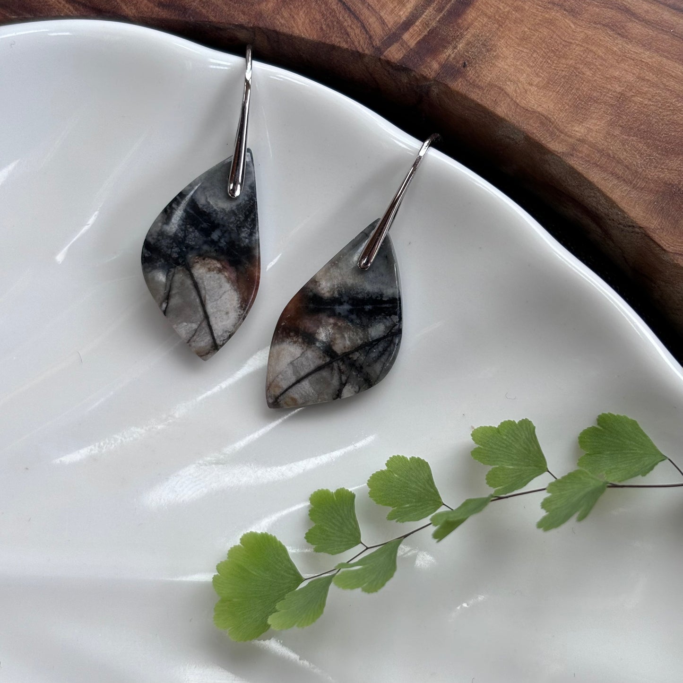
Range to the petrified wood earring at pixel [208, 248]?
5.7 inches
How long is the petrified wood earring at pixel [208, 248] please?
1.9 inches
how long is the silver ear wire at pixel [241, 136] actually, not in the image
0.9 inches
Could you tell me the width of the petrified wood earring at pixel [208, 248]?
0.7 inches
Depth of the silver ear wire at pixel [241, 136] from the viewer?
5.8 inches
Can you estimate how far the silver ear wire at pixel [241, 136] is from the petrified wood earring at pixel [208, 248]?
0.7 inches
